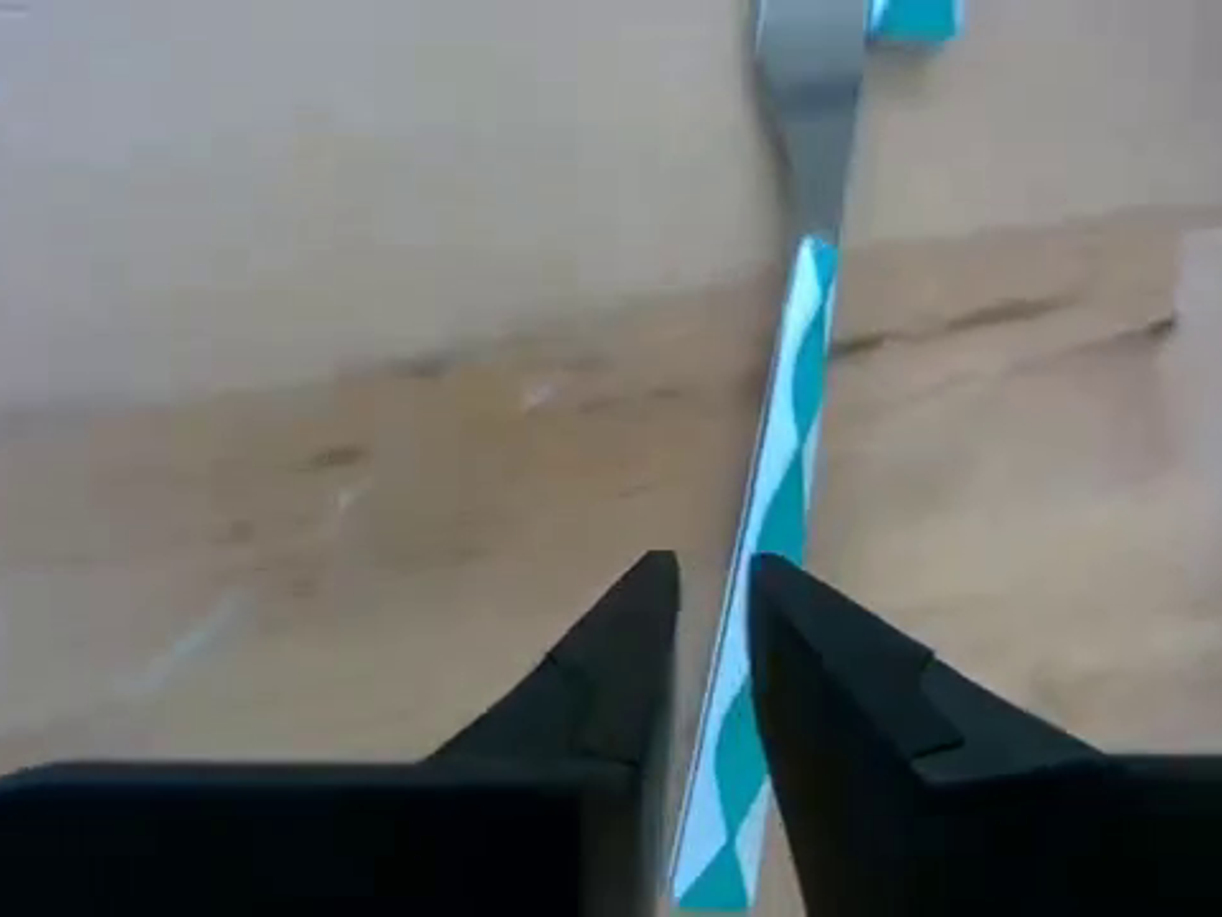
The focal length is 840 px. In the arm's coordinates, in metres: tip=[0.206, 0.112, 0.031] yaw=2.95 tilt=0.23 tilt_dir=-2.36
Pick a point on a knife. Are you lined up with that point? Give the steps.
Knife: at (808, 154)
Where the gripper would land: (679, 521)
Gap right in the image: about 0.023 m
Gap up in the image: about 0.065 m
Image right, in the arm's axes = (cos(yaw), sin(yaw)) = (cos(2.95), sin(2.95)) = (-0.982, 0.190)
Image up, in the arm's axes = (-sin(yaw), cos(yaw)) = (-0.190, -0.982)
Move = gap right * image right + gap up * image up = 0.023 * (-0.982, 0.190) + 0.065 * (-0.190, -0.982) = (-0.035, -0.059) m
New position = tip + move = (0.206, 0.112) + (-0.035, -0.059) = (0.171, 0.053) m
Length of the move = sqrt((-0.035)^2 + (-0.059)^2) = 0.069 m
Lined up (within 0.02 m)? 0.069 >= 0.02, so no
